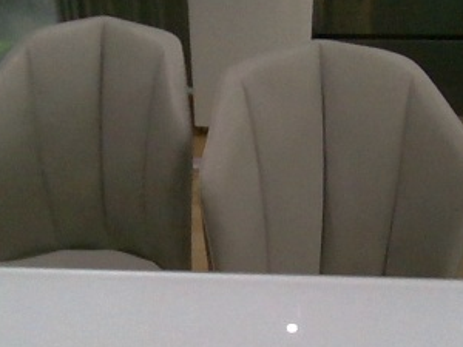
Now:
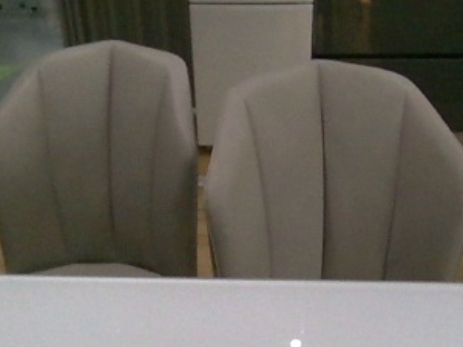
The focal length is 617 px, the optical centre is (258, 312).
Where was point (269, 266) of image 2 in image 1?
[266, 256]
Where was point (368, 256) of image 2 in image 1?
[368, 247]
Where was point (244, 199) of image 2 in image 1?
[240, 187]
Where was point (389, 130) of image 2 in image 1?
[393, 115]
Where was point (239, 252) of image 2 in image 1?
[235, 240]
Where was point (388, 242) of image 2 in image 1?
[390, 233]
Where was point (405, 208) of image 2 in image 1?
[408, 198]
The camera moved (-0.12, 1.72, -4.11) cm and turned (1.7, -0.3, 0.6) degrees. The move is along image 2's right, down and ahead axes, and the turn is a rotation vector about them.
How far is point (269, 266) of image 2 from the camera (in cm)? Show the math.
In image 1: (266, 256)
Lens distortion: small
Without the rotation = (266, 256) rotated by (-1.7, 0.3, -0.6) degrees = (269, 274)
Disparity in y = 274 - 266 = 8 px, too small to triangulate
Depth by eye ~ 111.1 cm
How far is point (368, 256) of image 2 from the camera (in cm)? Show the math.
In image 1: (368, 247)
Lens distortion: small
Without the rotation = (368, 247) rotated by (-1.7, 0.3, -0.6) degrees = (370, 264)
Disparity in y = 264 - 256 = 8 px, too small to triangulate
Depth by eye ~ 110.7 cm
